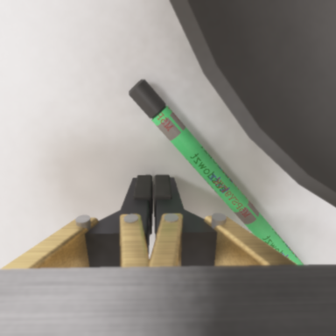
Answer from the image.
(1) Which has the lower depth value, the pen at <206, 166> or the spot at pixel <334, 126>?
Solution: spot at pixel <334, 126>
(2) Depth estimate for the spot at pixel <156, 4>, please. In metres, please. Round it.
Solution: 0.10
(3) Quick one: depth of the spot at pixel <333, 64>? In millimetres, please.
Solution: 95
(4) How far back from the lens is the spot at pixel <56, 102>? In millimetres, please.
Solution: 110
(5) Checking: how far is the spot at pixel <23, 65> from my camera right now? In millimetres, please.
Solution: 105
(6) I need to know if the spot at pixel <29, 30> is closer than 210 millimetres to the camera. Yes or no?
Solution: Yes.
